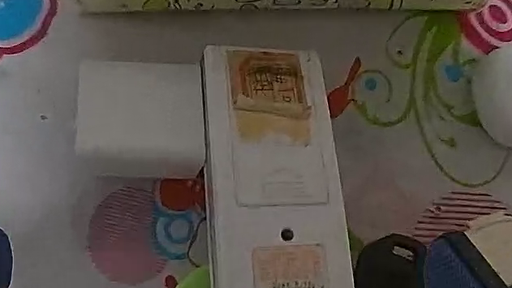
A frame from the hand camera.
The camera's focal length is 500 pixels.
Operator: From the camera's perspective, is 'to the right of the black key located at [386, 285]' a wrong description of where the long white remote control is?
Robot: Yes
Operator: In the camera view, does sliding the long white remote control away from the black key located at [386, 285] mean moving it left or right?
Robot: Left
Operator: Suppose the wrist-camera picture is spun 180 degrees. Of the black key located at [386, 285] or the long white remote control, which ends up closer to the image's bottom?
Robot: The long white remote control
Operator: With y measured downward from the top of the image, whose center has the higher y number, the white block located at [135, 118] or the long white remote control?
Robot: The long white remote control
